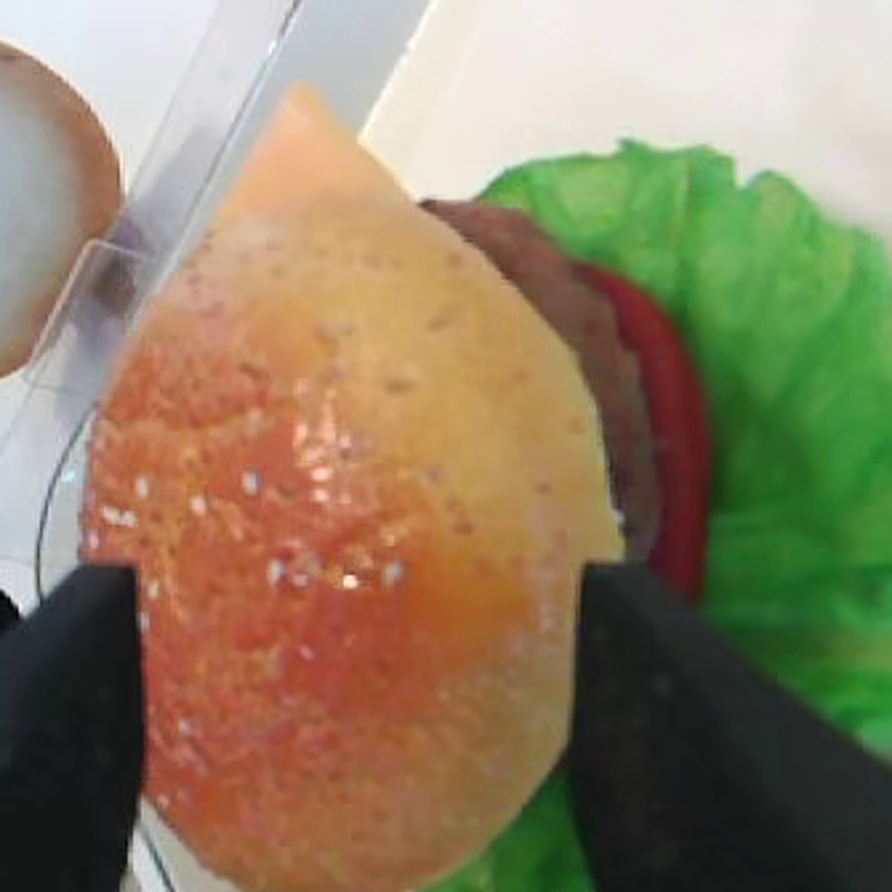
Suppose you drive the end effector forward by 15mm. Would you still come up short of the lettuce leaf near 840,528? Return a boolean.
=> true
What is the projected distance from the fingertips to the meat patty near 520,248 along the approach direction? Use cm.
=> The meat patty near 520,248: 7.3cm.
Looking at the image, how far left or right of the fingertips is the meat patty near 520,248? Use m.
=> About 0.024m to the right, I think.
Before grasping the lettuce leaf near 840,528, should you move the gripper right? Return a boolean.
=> true
